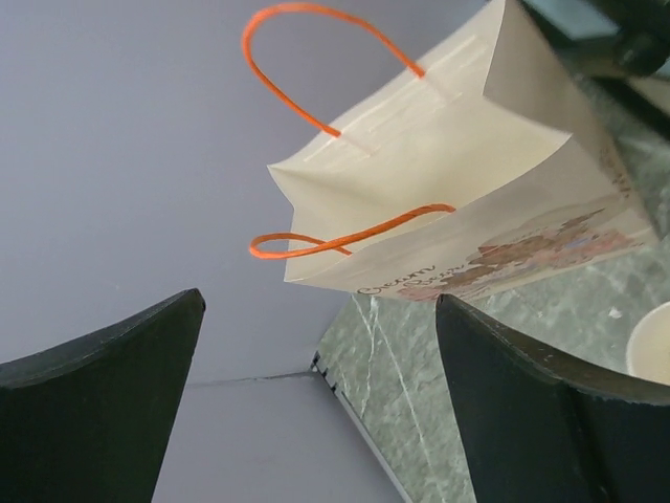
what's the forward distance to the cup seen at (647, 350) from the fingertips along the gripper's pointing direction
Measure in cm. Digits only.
5.0
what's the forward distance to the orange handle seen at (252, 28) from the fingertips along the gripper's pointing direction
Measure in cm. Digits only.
28.0
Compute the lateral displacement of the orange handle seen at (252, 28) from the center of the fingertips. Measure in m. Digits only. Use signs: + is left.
+0.066
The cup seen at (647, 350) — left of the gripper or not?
No.
